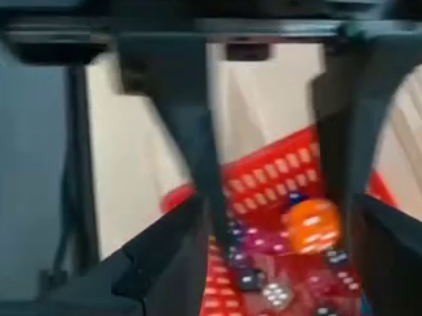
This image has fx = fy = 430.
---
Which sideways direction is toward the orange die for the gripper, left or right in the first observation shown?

Right.

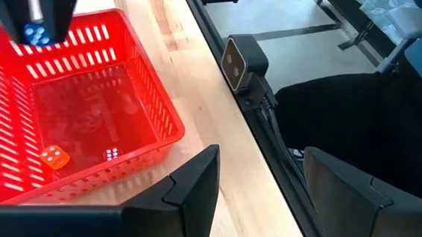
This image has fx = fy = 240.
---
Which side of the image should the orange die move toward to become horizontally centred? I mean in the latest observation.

Right.

